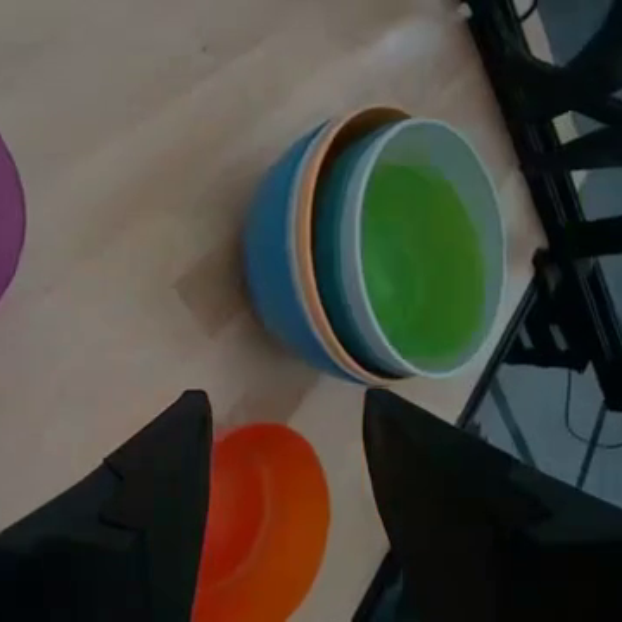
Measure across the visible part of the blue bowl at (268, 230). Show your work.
Actual size: about 12.3 cm
Edges: (280, 158), (307, 362)
Size in the image = sqrt((307 - 280)^2 + (362 - 158)^2) = 206 px
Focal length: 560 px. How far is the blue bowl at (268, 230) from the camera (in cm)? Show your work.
Distance from the camera = focal length * actual size / size in the image = 560 * 12.3 / 206 = 33.4 cm
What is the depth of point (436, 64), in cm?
53.8
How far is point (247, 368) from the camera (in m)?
0.370
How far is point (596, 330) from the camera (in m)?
0.731
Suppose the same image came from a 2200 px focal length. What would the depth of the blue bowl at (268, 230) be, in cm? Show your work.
Distance from the camera = focal length * actual size / size in the image = 2200 * 12.3 / 206 = 131.4 cm
